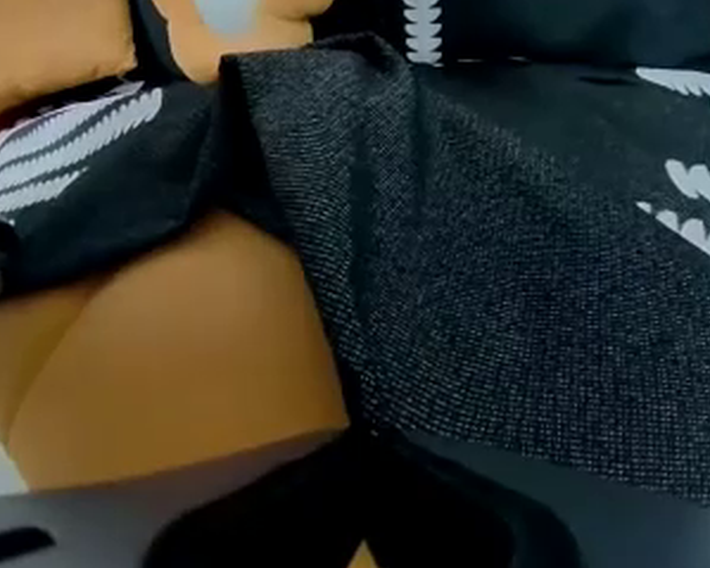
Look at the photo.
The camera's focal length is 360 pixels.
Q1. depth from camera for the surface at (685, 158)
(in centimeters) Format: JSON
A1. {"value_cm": 17.1}

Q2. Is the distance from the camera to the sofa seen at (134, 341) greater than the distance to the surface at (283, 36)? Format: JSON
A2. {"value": false}

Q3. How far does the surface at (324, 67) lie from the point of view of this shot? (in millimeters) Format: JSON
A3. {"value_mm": 181}

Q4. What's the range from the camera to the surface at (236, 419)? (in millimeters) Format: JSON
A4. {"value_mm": 153}

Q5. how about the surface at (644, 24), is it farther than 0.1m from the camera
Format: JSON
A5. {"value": true}

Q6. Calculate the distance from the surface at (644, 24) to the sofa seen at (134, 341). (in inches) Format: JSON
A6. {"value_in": 19.9}

